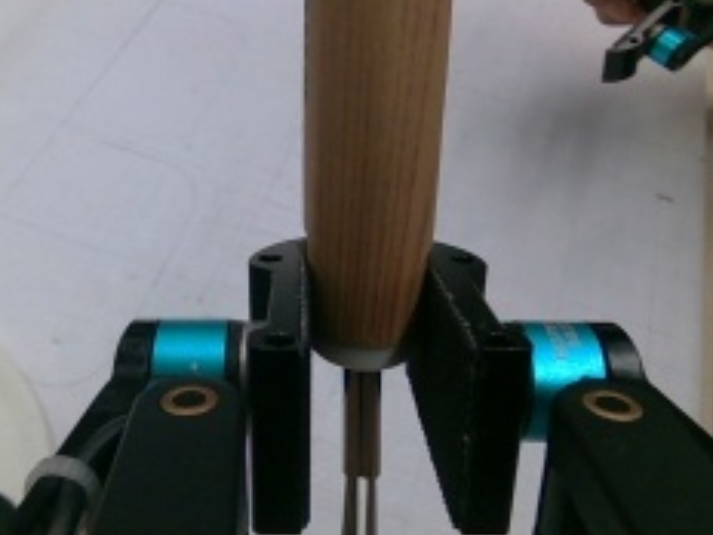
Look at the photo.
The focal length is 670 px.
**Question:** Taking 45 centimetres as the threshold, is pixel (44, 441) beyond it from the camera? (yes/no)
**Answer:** No

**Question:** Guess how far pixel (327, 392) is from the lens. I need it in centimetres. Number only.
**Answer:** 31.5

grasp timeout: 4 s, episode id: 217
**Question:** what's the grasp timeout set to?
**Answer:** 4 s

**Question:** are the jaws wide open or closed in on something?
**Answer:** The jaws are closed in on something between them.

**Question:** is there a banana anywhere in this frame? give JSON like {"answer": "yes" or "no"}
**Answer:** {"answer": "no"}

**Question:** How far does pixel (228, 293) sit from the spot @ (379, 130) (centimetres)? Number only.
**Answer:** 26.2

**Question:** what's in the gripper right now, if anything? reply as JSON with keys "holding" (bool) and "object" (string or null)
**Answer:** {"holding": true, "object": "wooden handle with metal rods coming out of its end"}

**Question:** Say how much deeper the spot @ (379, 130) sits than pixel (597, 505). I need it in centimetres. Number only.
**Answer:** 2.4

